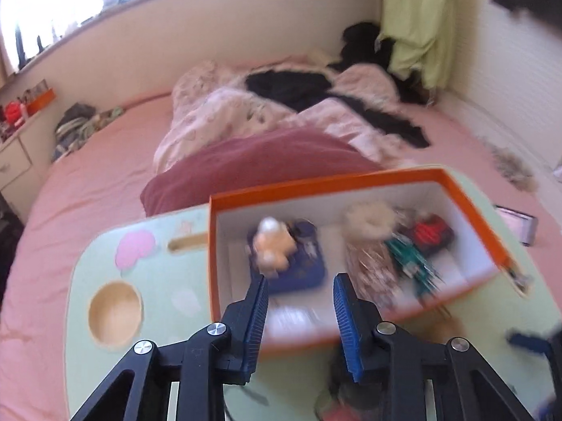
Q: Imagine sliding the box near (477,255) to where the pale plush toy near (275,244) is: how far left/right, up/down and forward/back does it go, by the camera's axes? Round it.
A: 19 cm to the left; 2 cm up; 1 cm back
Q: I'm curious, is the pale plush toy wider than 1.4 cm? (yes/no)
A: yes
